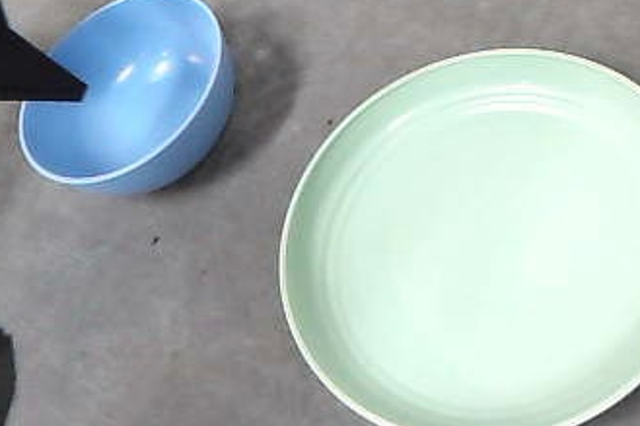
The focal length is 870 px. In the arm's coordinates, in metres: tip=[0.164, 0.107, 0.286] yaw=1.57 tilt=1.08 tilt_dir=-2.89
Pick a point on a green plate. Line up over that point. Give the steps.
Green plate: pixel (495, 244)
Spot straight below the gripper: below the image
Gap right in the image ~ -0.031 m
Gap up in the image ~ 0.165 m
Image right, in the arm's axes = (cos(yaw), sin(yaw)) = (cos(1.57), sin(1.57)) = (0.001, 1.000)
Image up, in the arm's axes = (-sin(yaw), cos(yaw)) = (-1.000, 0.001)
Move = gap right * image right + gap up * image up = -0.031 * (0.001, 1.000) + 0.165 * (-1.000, 0.001) = (-0.165, -0.031) m
New position = tip + move = (0.164, 0.107) + (-0.165, -0.031) = (-0.001, 0.076) m
Length of the move = sqrt((-0.165)**2 + (-0.031)**2) = 0.168 m
Lined up before the move (within 0.02 m)? 0.168 >= 0.02, so no
